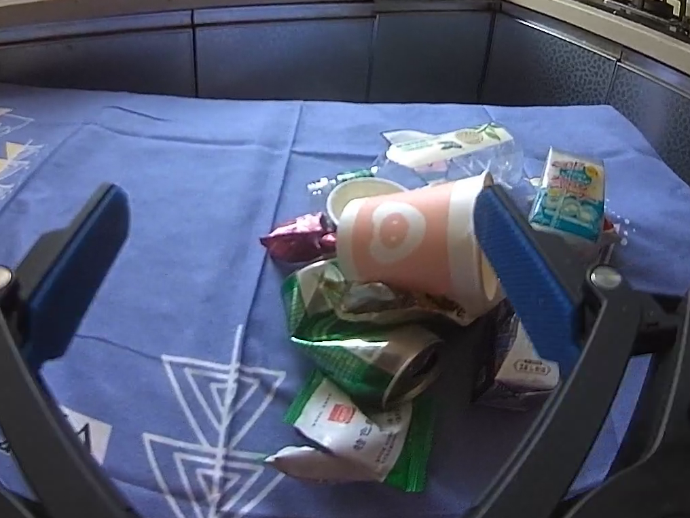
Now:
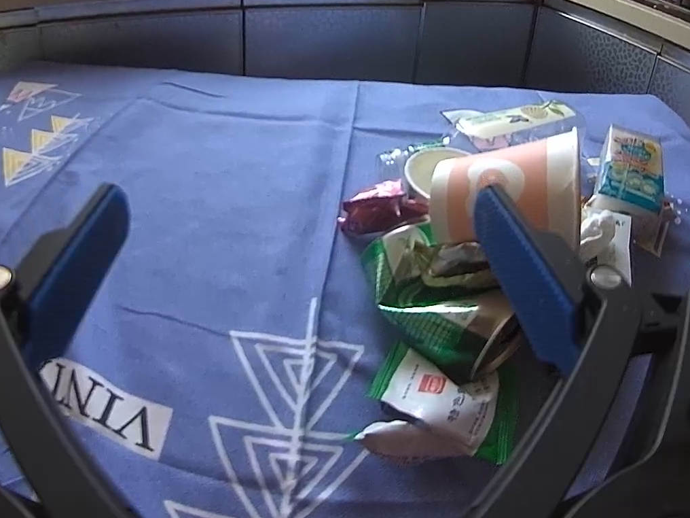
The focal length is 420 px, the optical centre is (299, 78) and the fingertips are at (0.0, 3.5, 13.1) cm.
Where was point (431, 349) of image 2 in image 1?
[341, 380]
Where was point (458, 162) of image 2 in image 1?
[368, 202]
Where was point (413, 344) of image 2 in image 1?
[327, 374]
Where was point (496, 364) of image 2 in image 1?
[411, 395]
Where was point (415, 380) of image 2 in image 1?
[326, 409]
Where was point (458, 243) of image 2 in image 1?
[366, 282]
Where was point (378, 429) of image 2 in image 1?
[289, 453]
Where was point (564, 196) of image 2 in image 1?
[463, 245]
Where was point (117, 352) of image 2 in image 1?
[62, 372]
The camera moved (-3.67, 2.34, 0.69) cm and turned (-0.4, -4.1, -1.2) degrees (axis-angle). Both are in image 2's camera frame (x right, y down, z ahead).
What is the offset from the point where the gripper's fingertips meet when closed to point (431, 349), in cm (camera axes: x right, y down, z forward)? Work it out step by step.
Same point in image 1: (341, 380)
Lens distortion: too large to triangulate
Depth by eye: about 17.8 cm
Right of the camera: about 6.9 cm
Down from the camera: about 14.2 cm
Offset = (right, down, depth) - fingertips = (6.9, 14.2, 17.8) - (0.0, 3.5, 13.1) = (6.9, 10.7, 4.7) cm
Between the fingers? no
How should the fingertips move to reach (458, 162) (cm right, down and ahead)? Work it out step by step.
Same point in image 1: (368, 202)
Lens distortion: too large to triangulate
Depth by eye: about 22.0 cm
Right of the camera: about 8.9 cm
Down from the camera: about 4.7 cm
Offset = (right, down, depth) - fingertips = (8.9, 4.7, 22.0) - (0.0, 3.5, 13.1) = (8.9, 1.2, 8.9) cm
Between the fingers? no
